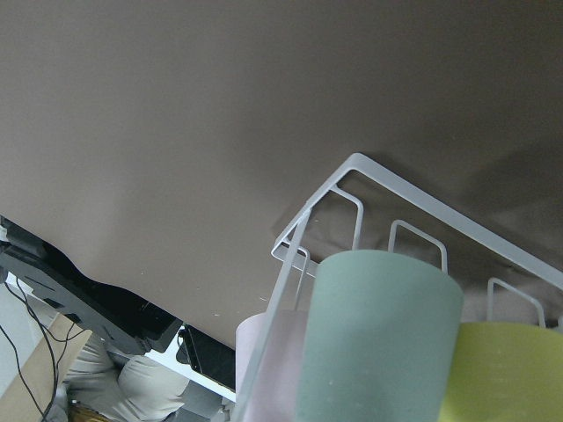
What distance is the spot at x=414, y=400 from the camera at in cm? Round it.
18 cm
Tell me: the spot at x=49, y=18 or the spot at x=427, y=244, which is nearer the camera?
The spot at x=49, y=18
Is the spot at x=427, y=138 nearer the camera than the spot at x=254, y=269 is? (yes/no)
Yes
